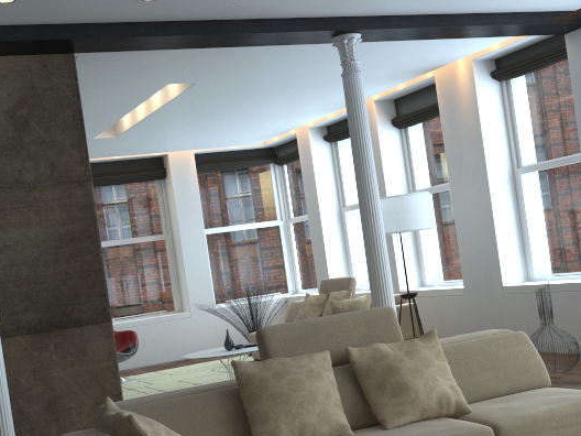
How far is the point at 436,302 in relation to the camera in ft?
36.3

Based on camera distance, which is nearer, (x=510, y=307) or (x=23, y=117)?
(x=23, y=117)

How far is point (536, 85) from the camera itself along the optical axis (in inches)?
383

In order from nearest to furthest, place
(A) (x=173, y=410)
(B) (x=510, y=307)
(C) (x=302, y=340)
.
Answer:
(A) (x=173, y=410) → (C) (x=302, y=340) → (B) (x=510, y=307)

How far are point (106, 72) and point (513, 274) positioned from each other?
4601mm

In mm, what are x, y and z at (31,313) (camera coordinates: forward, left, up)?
(6640, 1767, -650)

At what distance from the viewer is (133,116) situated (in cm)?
1112

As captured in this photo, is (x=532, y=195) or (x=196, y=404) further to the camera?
(x=532, y=195)

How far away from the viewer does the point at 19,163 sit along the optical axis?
671cm

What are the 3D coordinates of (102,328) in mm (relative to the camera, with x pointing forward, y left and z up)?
(6831, 1317, -778)

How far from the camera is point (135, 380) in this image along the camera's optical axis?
12.0 metres

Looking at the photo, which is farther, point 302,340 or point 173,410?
point 302,340

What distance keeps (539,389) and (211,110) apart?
647 cm

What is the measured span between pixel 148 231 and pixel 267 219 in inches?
76.4

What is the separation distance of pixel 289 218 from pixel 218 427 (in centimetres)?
1082

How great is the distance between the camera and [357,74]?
7.53m

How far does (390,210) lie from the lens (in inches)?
378

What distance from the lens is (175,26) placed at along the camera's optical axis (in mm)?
6813

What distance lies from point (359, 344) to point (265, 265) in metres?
10.1

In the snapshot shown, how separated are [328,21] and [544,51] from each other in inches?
119

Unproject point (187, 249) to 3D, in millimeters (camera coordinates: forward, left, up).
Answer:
(14266, 1503, -462)

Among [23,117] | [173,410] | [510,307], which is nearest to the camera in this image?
[173,410]

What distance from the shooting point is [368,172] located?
24.6 feet
